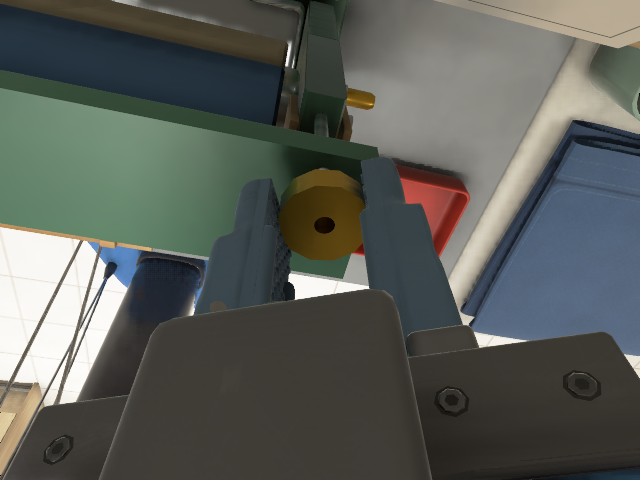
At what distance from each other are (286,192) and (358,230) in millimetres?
26

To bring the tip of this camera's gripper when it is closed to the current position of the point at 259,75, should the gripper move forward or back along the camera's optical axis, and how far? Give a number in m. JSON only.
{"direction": "forward", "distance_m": 0.074}

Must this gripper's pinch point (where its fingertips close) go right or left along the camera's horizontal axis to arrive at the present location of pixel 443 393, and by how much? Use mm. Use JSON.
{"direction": "right", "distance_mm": 17}

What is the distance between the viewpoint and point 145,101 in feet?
0.550

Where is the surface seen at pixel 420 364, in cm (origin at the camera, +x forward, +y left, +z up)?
(7.2, -1.6, -1.9)

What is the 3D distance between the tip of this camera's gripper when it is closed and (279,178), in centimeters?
2.5

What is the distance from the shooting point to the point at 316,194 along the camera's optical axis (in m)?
0.141

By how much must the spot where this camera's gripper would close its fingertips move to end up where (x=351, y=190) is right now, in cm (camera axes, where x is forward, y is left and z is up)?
(-1.5, -0.8, 0.3)

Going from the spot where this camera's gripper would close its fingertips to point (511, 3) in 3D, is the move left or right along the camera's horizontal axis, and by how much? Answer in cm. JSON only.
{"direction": "right", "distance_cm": 6.3}

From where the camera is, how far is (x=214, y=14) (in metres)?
0.360

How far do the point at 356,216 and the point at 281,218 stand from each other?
0.078 ft

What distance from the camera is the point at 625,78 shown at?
1.204 feet

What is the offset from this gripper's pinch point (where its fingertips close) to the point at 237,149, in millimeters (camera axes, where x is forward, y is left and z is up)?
(8, 31, 20)

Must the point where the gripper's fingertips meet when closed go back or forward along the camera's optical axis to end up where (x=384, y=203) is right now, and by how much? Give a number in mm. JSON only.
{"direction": "back", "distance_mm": 33}

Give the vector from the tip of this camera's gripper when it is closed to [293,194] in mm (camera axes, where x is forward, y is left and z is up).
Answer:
(-16, 9, 2)

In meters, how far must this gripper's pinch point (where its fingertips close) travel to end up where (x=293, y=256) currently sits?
0.045

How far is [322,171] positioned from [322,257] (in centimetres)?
2.9

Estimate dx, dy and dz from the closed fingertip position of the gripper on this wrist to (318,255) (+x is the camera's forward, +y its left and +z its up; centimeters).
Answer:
(-0.2, 0.2, -1.8)

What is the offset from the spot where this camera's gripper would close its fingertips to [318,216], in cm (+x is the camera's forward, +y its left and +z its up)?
(-1.2, 0.2, -0.5)

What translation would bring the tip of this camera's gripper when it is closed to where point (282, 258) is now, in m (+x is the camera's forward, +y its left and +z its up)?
(-0.011, 0.013, -0.018)
